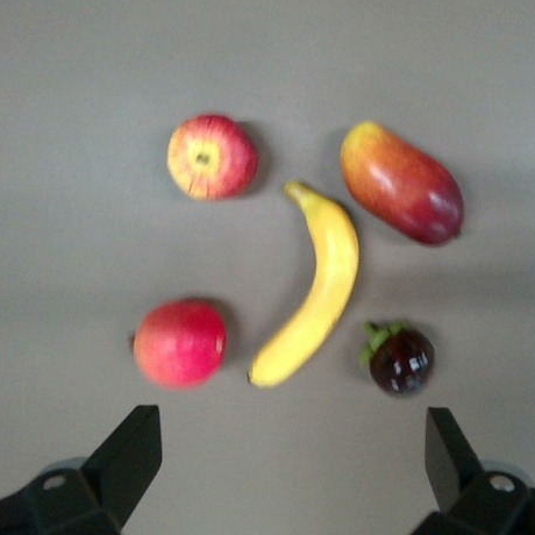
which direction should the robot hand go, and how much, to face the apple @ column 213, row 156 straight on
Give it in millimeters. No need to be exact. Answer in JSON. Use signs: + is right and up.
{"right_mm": -73, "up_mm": 126}

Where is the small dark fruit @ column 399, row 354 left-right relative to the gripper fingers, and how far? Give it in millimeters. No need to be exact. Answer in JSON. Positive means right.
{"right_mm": 77}

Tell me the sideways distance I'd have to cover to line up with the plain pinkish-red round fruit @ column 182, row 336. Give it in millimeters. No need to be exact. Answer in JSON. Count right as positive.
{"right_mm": -106}

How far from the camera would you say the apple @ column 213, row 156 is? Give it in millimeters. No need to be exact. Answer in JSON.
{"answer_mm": 348}

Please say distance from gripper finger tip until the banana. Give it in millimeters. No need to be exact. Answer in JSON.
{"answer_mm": 233}

